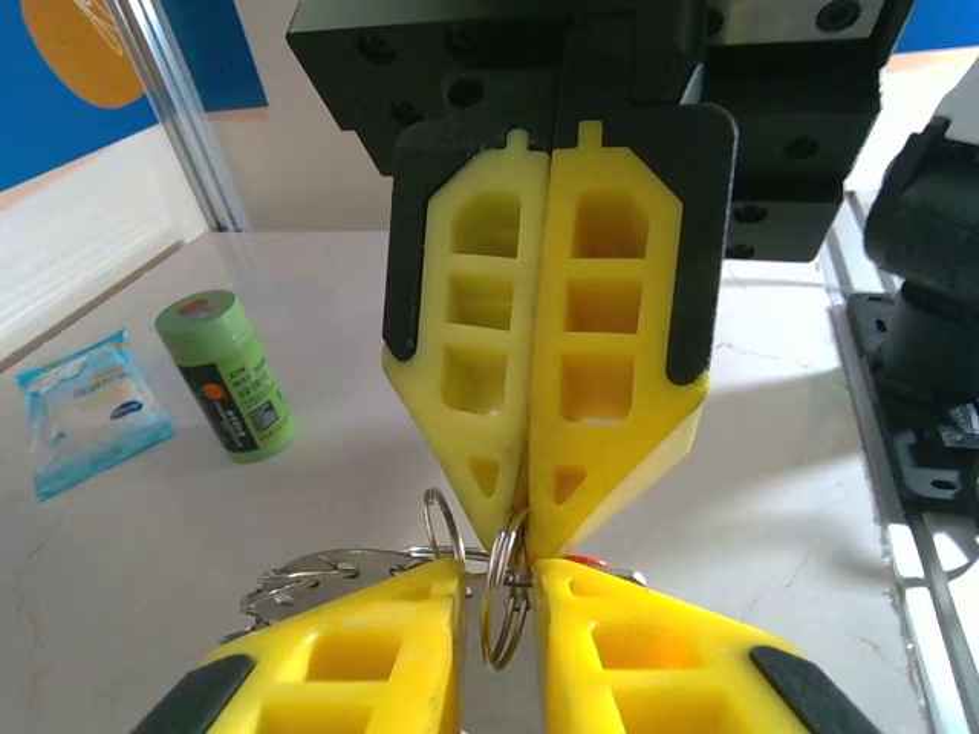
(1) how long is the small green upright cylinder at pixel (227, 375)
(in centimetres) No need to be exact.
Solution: 11 centimetres
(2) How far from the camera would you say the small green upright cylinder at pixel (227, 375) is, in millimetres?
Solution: 362 millimetres
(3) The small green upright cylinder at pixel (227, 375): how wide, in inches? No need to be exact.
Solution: 2 inches
